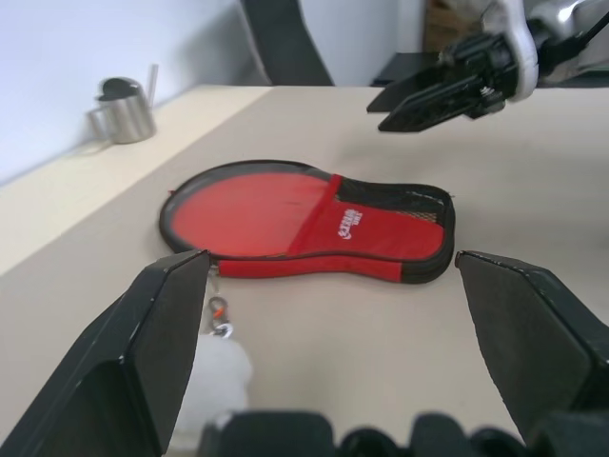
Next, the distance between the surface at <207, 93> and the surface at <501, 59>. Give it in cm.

65.9

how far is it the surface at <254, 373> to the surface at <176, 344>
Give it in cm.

16.2

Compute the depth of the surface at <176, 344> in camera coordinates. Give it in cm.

7.7

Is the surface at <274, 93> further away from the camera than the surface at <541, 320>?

yes

